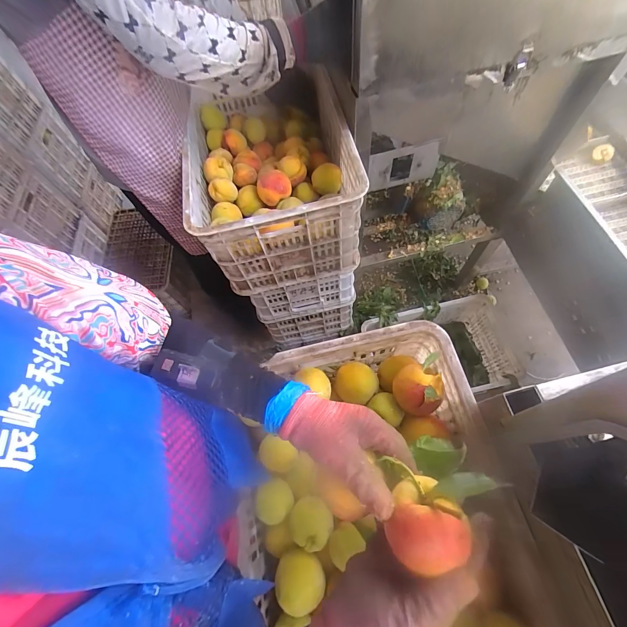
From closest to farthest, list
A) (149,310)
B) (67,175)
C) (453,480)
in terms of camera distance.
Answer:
(453,480)
(149,310)
(67,175)

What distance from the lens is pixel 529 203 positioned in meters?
1.085

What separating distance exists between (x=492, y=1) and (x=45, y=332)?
0.804 metres

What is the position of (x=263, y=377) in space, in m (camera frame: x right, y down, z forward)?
(-0.052, 0.067, 0.325)

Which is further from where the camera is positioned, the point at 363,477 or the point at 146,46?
the point at 146,46

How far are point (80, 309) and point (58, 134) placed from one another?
1.681 meters

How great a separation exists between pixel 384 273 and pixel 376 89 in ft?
3.573

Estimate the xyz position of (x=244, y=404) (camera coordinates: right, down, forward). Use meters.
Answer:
(-0.071, 0.094, 0.322)

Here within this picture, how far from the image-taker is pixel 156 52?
44.2 centimetres

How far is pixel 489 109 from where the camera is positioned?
724 millimetres

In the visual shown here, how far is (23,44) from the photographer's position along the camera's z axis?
0.486m

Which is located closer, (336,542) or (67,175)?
(336,542)

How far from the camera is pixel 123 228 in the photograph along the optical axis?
5.223 feet

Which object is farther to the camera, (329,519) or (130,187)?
(130,187)

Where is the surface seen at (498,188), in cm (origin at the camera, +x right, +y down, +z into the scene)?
(64.3, -43.4, 108.1)

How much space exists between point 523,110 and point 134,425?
3.287 feet

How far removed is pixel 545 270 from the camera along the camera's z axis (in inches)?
46.87

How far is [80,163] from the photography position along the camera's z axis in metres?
1.517

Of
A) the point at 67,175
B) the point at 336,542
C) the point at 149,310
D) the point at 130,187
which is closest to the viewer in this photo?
the point at 149,310

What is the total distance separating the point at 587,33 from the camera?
606 mm

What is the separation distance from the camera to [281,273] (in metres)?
0.775

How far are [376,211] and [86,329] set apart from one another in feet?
3.820

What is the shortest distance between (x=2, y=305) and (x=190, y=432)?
15.6 cm
